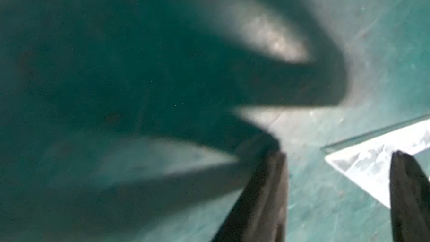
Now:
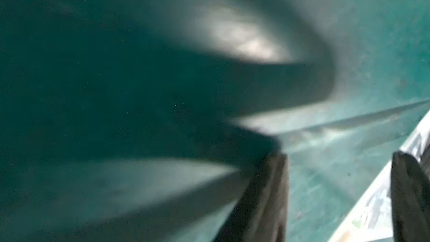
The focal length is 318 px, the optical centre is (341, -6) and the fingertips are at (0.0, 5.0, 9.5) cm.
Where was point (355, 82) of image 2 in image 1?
[400, 72]
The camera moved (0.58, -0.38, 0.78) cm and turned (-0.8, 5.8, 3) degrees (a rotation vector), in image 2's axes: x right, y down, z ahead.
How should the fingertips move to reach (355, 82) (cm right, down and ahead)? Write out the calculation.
In image 1: (400, 72)
Lens distortion: small
Without the rotation = (400, 72) rotated by (0.8, -5.8, -3) degrees = (371, 64)
Disparity in y = 64 - 82 = -18 px
Pixels from centre = 64 - (-6) = 70 px
Depth = (focal length × move down - pixels from centre × move ahead) / disparity = (318 × (-0.38) - 70 × 0.78) / (-18) = (-120.84 - 54.6) / (-18) = -175.44 / (-18) = 9.7 cm
Right of the camera ≈ 0.4 cm
Down from the camera ≈ 2.5 cm
From the fingertips = (right, down, depth) - fingertips = (0.4, 2.5, 9.7) - (0.0, 5.0, 9.5) = (0.4, -2.5, 0.2) cm
Would the fingertips close on that exact spot? no
